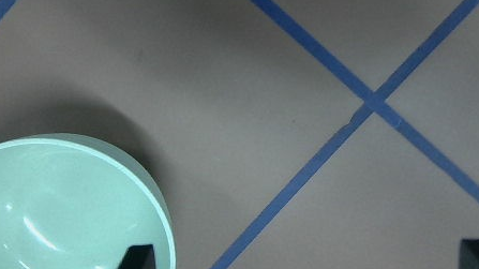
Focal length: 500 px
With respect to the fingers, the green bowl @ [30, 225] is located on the left.
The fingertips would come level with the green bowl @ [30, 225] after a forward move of 6.8 inches.
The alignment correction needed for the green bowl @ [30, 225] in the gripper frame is 6.9 inches left and 2.6 inches down.
